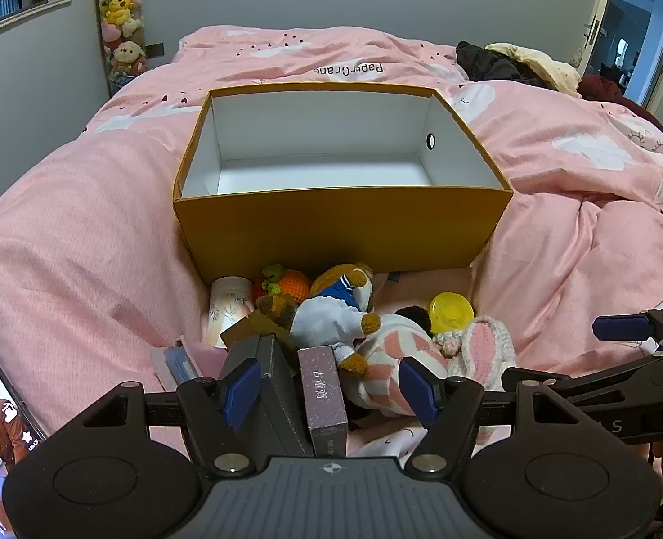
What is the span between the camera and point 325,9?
5.003ft

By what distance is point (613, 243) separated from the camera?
0.248m

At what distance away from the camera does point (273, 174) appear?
17.07 inches

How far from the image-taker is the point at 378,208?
270 millimetres

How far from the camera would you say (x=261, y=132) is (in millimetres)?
419

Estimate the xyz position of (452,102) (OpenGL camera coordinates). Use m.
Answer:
(0.219, 0.308, -0.532)

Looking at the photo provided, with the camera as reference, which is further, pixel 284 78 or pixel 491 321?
pixel 284 78

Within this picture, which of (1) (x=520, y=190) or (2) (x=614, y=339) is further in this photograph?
(1) (x=520, y=190)

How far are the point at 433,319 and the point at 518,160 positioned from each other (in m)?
0.246

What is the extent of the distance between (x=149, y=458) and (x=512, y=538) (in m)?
0.070

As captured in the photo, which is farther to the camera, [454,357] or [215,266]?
[215,266]

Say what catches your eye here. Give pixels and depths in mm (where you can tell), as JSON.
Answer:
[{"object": "dark box", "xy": [275, 384]}, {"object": "crocheted white bunny", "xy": [483, 349], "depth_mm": 226}, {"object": "open yellow box", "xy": [329, 227], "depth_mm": 282}, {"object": "purple card box", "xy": [323, 397], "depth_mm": 193}, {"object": "orange crochet fruit", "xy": [292, 285], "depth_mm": 296}, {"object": "pink-striped plush", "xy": [392, 357]}]

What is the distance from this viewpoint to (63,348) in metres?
0.145

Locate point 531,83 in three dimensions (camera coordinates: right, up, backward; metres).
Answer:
(0.628, 0.597, -0.802)

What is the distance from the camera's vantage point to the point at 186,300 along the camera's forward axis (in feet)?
0.870

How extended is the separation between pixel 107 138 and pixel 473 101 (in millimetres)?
550

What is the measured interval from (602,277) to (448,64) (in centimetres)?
90.8

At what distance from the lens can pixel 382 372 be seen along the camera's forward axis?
0.690 ft
